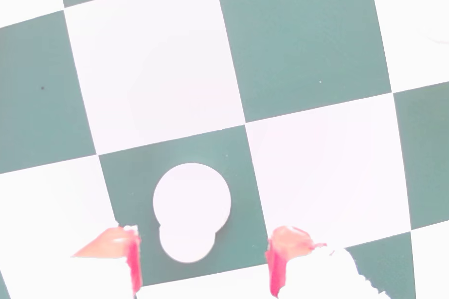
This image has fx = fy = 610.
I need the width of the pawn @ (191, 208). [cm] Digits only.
1.9
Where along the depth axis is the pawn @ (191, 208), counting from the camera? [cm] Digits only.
14.4
